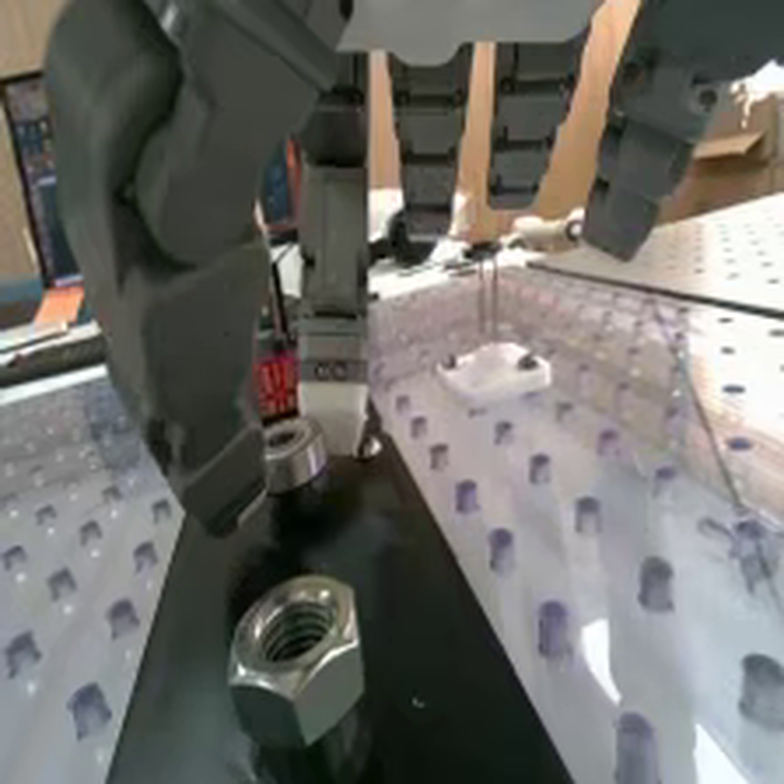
<question>Suppose a sound pulse were emitted from the camera. Which would it hit sooner, the bearing or the steel hex nut seen at [302, 659]?</question>
<answer>the steel hex nut</answer>
<question>If your eyes travel down the frame, which of the steel hex nut seen at [302, 659] or the bearing is the final one they meet?</question>
<answer>the steel hex nut</answer>
<question>In a camera frame with z pointing forward, is the z-offset from the bearing to the steel hex nut seen at [302, 659] positive or negative?</question>
<answer>negative</answer>
